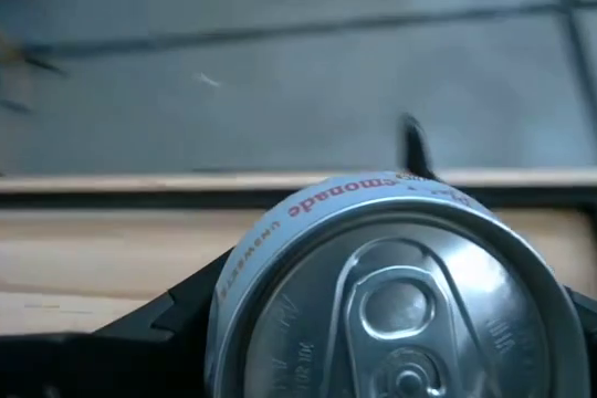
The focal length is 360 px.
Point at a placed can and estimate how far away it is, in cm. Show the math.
Location: (389, 299)
Edges: (217, 285), (561, 285)
Size in the image = 561 - 217 = 344 px
Physical size ≈ 6.3 cm
Distance from the camera = focal length * physical size / size in the image = 360 * 6.3 / 344 = 6.6 cm
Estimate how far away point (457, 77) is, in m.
1.50
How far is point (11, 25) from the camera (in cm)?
222.7
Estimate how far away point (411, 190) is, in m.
0.07
